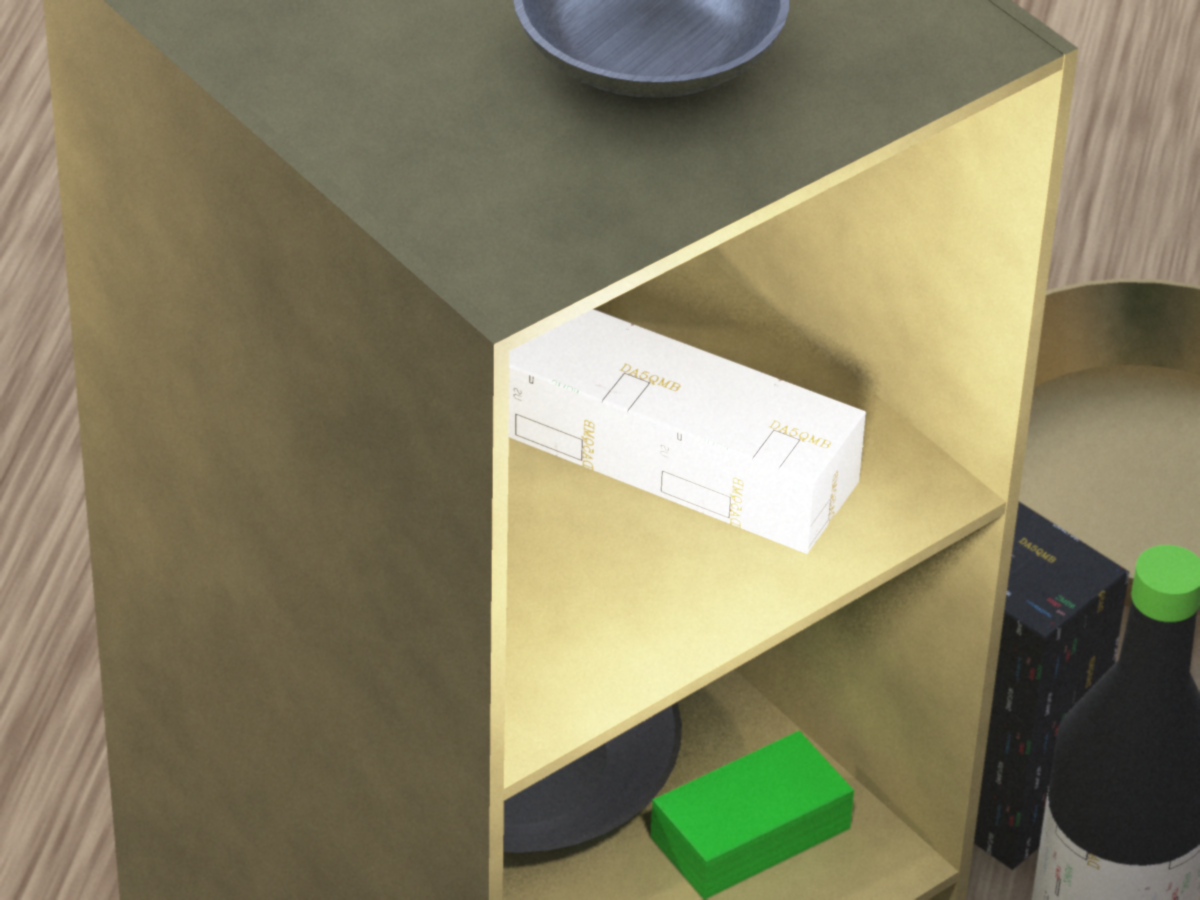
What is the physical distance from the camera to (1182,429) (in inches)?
89.70

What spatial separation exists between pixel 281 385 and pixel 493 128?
0.434ft

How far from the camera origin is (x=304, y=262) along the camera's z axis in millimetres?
1416

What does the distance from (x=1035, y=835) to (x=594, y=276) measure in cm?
76.5

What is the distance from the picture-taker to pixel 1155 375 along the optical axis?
231.0cm

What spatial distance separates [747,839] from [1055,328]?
65.0 cm

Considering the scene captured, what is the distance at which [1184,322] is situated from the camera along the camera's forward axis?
2.308m

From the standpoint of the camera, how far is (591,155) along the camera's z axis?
4.599ft

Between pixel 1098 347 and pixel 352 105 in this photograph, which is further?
pixel 1098 347

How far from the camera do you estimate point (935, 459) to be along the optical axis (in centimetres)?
161.5

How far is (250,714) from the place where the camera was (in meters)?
1.628

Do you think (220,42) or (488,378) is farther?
(220,42)

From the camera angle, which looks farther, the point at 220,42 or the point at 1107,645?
the point at 1107,645

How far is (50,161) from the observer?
2.428 metres

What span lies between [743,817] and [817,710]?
0.076m

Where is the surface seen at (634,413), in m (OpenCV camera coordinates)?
(0.013, -0.014, 1.574)

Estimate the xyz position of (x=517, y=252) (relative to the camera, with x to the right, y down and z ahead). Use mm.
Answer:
(-27, -65, 1364)
